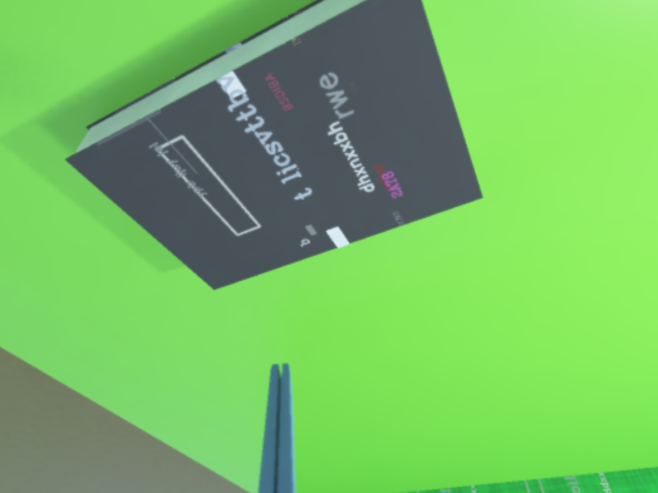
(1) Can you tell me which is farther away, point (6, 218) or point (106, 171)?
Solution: Point (6, 218)
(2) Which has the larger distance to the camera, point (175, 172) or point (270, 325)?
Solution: Point (270, 325)
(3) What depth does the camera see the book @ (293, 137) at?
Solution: About 203 millimeters
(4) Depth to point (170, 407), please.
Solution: About 499 millimeters
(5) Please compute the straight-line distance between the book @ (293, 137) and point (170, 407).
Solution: About 412 millimeters
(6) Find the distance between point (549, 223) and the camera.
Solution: About 295 millimeters
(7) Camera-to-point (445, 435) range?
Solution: About 590 millimeters
